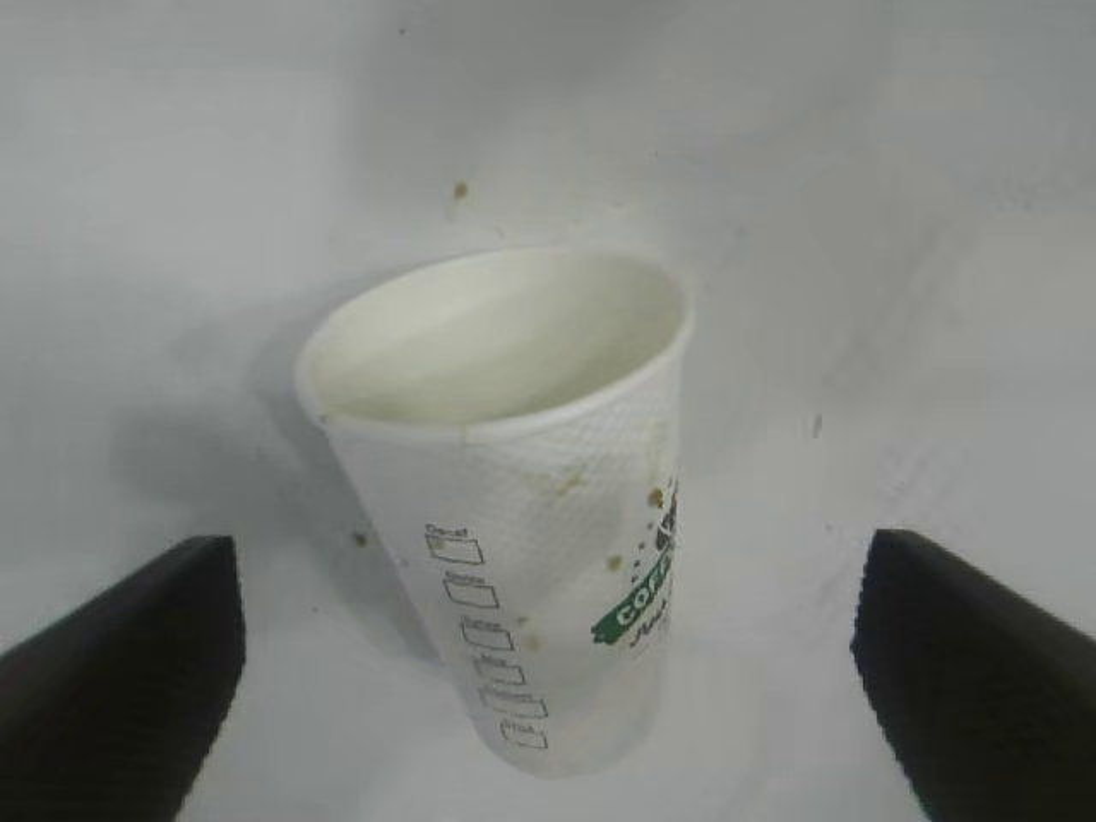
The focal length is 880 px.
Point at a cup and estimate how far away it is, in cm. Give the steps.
Pixel: (492, 393)
Opposite edges: (467, 712), (501, 252)
Span in the image = sqrt((501 - 467)^2 + (712 - 252)^2) = 461 px
Real span: about 11.4 cm
Distance = focal length * real span / span in the image = 880 * 11.4 / 461 = 21.8 cm
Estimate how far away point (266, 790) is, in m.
0.357
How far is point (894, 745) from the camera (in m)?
0.115
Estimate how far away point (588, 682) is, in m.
0.201
